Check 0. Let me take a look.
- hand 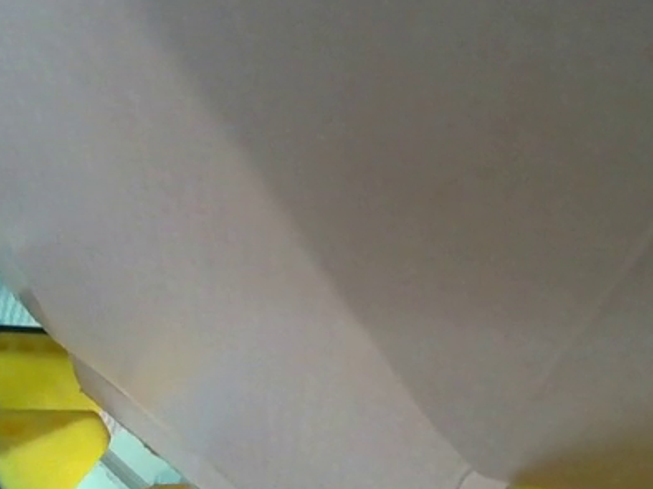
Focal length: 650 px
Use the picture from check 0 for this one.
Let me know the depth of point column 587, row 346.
Approximately 8.3 centimeters.
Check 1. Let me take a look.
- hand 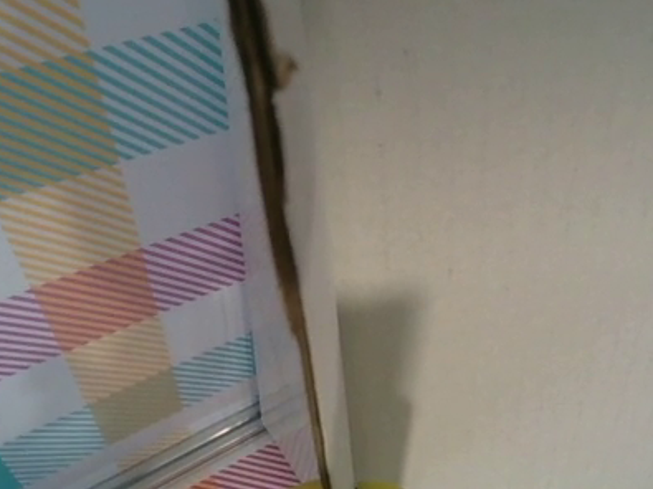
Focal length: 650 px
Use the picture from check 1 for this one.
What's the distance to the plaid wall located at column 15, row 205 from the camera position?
I'd estimate 43.9 centimeters.
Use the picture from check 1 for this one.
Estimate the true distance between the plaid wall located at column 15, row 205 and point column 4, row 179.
Around 2.3 centimeters.
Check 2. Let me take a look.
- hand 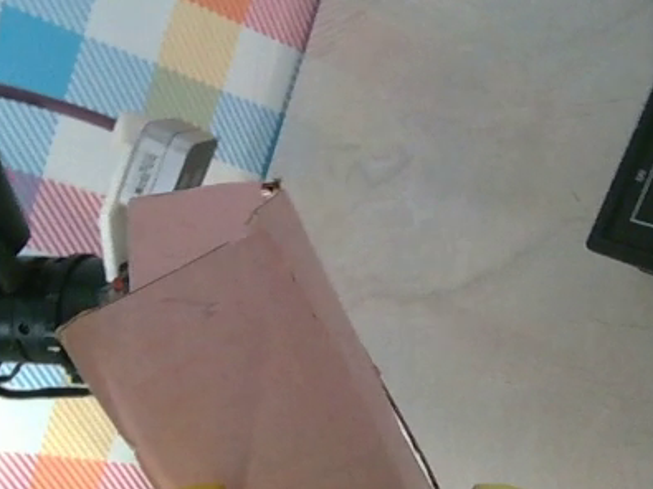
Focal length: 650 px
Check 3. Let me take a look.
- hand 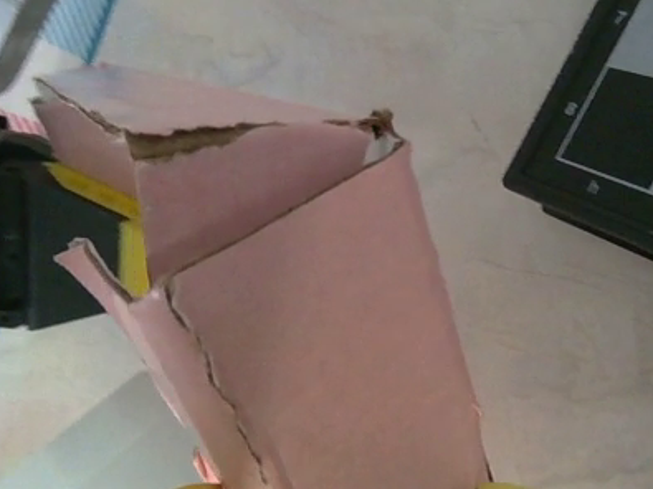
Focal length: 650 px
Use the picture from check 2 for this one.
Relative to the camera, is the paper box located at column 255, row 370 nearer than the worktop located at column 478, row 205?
yes
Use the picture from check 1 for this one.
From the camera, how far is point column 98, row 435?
The depth is 65.9 centimeters.
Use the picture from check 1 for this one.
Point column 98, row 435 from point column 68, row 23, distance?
Somewhere around 43.4 centimeters.
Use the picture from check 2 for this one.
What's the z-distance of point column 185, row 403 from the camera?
About 9.0 centimeters.
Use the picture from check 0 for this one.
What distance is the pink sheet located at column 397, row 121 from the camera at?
Around 8.4 centimeters.
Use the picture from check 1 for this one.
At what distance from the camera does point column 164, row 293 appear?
About 57.2 centimeters.
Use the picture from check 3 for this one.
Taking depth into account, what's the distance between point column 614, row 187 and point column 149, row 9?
Straight line: 53.6 centimeters.
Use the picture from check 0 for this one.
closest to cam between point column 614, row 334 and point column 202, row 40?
The closer one is point column 614, row 334.
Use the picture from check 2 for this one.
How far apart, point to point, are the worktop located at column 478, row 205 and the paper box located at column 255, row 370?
Close to 38.4 centimeters.
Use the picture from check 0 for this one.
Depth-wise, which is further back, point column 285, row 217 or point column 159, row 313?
Point column 159, row 313 is further.
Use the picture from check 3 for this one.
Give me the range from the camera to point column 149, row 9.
Somewhere near 64.9 centimeters.
